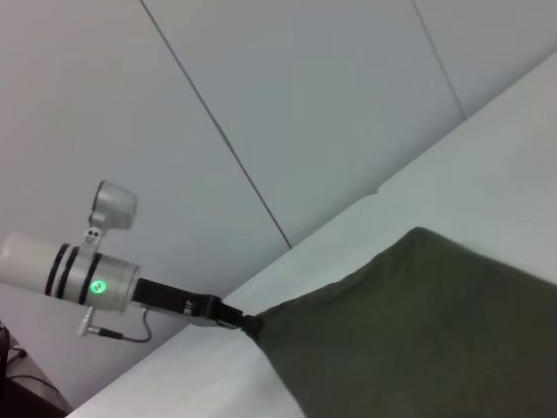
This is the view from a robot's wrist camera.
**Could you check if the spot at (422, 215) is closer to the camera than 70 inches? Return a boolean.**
True

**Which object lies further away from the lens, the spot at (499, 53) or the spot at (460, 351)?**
The spot at (499, 53)

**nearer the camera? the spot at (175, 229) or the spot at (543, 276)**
The spot at (543, 276)

